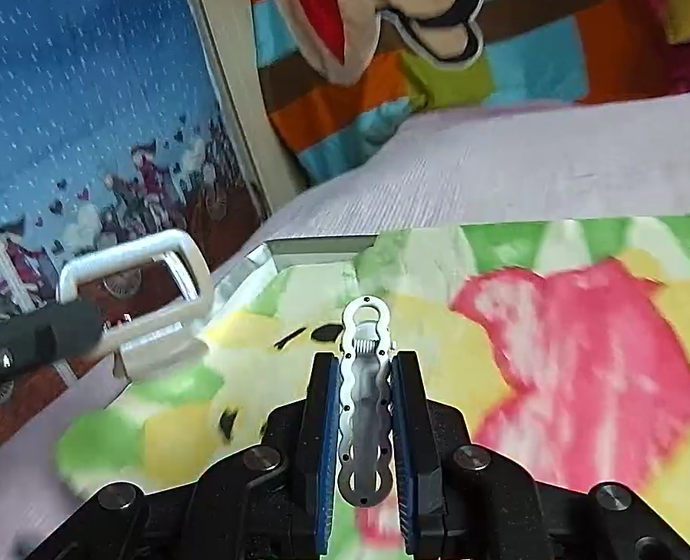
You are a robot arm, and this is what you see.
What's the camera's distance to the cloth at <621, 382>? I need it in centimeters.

Roughly 20.5 centimeters from the viewpoint.

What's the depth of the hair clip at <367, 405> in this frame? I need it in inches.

It's about 4.5 inches away.

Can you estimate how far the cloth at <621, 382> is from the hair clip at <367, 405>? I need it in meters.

Estimated: 0.163 meters.

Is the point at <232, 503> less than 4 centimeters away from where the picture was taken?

No

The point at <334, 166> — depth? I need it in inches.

Looks like 54.8 inches.

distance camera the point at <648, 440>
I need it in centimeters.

That's 17.5 centimeters.

